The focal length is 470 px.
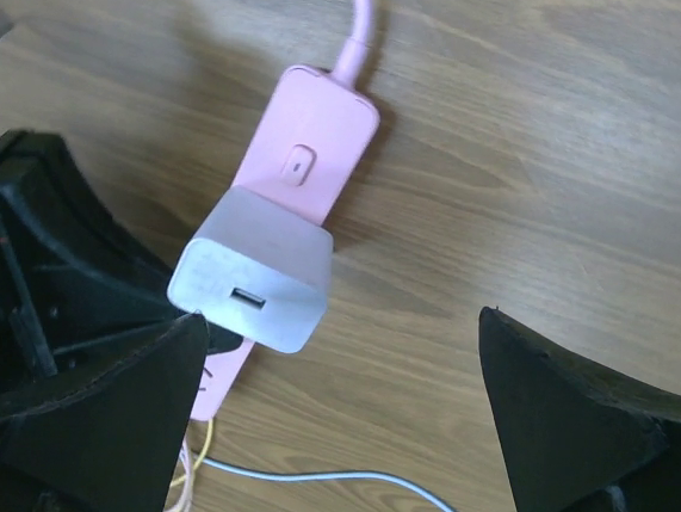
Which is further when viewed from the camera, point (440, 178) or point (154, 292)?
point (440, 178)

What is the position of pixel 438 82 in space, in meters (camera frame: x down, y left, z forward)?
(-0.076, -0.043, 0.206)

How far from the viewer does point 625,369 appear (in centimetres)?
22.4

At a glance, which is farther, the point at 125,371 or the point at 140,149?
the point at 140,149

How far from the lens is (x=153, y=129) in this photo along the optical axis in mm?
250

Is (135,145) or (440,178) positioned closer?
(440,178)

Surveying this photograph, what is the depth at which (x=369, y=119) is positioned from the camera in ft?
0.631

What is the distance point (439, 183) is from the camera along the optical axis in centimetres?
21.9

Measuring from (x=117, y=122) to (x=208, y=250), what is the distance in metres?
0.137

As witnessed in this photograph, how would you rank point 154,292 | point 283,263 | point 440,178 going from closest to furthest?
point 283,263 < point 154,292 < point 440,178

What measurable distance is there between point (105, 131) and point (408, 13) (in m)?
0.171

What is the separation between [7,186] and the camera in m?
0.153

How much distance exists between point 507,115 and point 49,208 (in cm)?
18.3

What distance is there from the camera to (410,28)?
20.2 cm

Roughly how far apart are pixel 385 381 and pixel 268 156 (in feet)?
0.457

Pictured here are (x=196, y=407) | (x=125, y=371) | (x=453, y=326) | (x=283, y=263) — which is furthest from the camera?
(x=196, y=407)

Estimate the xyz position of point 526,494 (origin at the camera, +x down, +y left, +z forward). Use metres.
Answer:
(0.055, -0.043, 0.106)

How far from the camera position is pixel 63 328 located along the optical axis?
193mm

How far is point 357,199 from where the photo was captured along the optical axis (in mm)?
233

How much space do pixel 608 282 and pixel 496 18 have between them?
0.127 metres

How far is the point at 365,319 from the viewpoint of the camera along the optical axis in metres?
0.253

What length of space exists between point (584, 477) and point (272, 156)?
0.163 metres

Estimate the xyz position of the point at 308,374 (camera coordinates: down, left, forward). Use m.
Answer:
(0.069, 0.019, 0.276)
